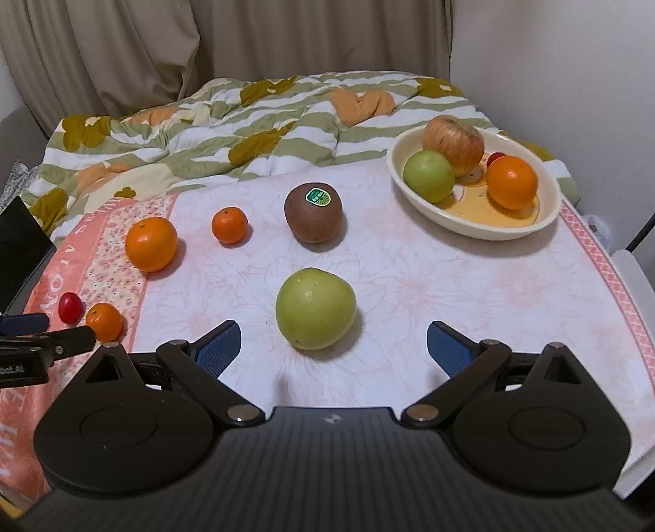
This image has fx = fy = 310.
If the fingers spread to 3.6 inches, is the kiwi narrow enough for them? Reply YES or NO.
YES.
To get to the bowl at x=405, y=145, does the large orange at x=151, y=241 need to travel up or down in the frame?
Up.
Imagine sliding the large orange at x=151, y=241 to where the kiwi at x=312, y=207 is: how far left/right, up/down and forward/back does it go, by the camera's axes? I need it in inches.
Right: 6.0 inches; up: 1.1 inches; forward: 0.3 inches.
